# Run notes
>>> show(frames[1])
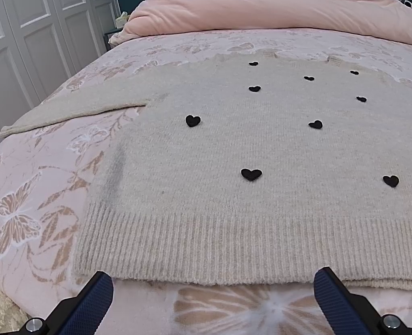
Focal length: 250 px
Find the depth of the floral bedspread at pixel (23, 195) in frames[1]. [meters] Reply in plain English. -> Looking through the camera, the floral bedspread at pixel (23, 195) in frames[1] is about 0.281 meters away.
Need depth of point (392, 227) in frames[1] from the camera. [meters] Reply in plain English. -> The distance from the camera to point (392, 227) in frames[1] is 0.150 meters.
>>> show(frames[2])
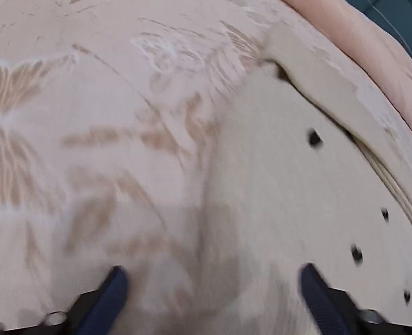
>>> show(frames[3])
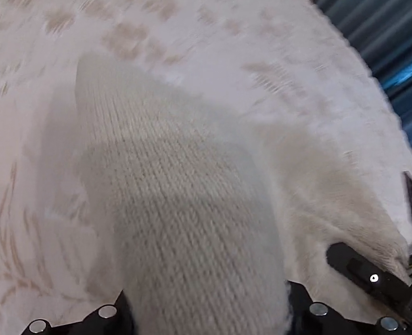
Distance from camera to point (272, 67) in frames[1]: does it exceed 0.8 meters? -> nope
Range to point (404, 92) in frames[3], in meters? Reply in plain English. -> Looking through the camera, point (404, 92) in frames[3] is about 1.039 meters away.
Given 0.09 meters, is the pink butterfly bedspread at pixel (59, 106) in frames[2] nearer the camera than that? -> nope
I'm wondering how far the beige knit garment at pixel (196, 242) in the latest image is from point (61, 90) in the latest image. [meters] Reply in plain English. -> The distance from point (61, 90) in the latest image to the beige knit garment at pixel (196, 242) in the latest image is 0.255 meters.
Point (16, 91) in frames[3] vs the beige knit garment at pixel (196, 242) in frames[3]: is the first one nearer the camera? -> nope
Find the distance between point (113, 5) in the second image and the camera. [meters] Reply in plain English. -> Seen from the camera, point (113, 5) in the second image lies at a depth of 0.225 meters.
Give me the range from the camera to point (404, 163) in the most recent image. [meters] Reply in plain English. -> Seen from the camera, point (404, 163) in the most recent image lies at a depth of 0.640 meters.
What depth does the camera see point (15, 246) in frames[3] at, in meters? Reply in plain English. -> The camera is separated from point (15, 246) in frames[3] by 0.152 meters.
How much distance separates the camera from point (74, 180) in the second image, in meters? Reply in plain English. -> Judging by eye, point (74, 180) in the second image is 0.123 meters from the camera.
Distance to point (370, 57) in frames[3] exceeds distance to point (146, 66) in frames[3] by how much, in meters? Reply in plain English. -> From the camera, point (370, 57) in frames[3] is more distant than point (146, 66) in frames[3] by 0.877 meters.
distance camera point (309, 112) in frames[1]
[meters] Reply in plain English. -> From the lens, point (309, 112) in frames[1] is about 0.293 meters away.
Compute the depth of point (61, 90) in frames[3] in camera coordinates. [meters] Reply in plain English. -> The distance between the camera and point (61, 90) in frames[3] comes out to 0.242 meters.
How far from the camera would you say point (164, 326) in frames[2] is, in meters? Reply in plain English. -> The camera is separated from point (164, 326) in frames[2] by 0.110 meters.
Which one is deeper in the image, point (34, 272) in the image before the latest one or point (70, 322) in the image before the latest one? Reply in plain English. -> Of point (70, 322) in the image before the latest one and point (34, 272) in the image before the latest one, the one sitting further away is point (34, 272) in the image before the latest one.
